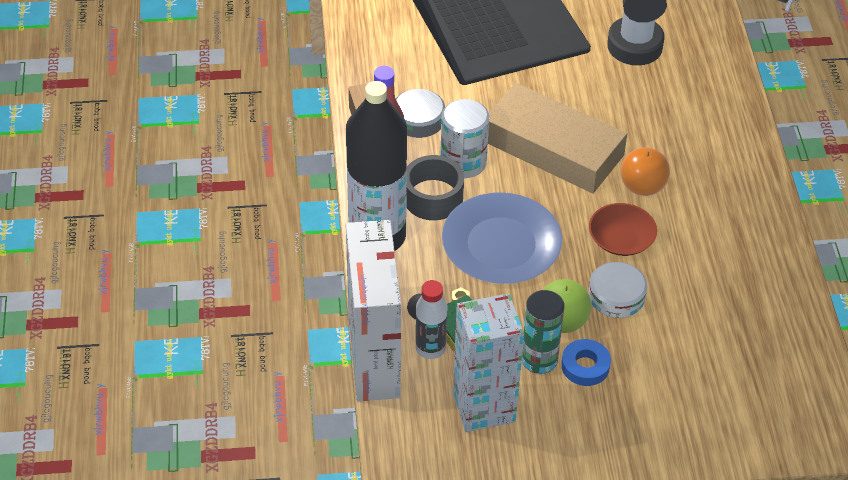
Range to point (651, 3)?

around 2.81 meters

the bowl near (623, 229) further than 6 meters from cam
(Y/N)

N

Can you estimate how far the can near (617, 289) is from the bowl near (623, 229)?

around 0.15 meters

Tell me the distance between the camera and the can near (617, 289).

around 2.55 meters

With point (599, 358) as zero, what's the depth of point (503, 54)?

around 0.42 meters

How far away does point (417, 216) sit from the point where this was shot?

around 2.68 meters

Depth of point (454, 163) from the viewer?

around 2.69 meters

